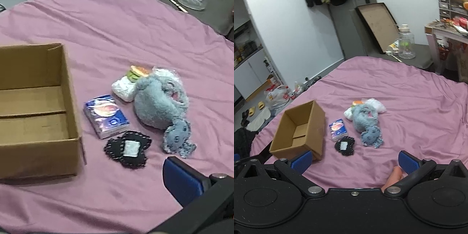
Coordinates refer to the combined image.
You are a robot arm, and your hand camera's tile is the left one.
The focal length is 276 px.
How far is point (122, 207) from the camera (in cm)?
35.1
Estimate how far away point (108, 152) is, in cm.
40.6
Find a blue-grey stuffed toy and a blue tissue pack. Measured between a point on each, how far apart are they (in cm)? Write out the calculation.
Blue-grey stuffed toy: pixel (159, 102), depth: about 41.7 cm
Blue tissue pack: pixel (107, 116), depth: about 43.3 cm
Difference in the image plane: about 8.5 cm
Depth difference = 43.3 - 41.7 = 1.6 cm
Total distance = sqrt(difference in the image plane^2 + depth difference^2) = sqrt(8.5^2 + 1.6^2) = 8.6 cm
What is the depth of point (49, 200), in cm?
34.1
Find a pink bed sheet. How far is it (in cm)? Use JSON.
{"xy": [119, 25], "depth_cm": 66.4}
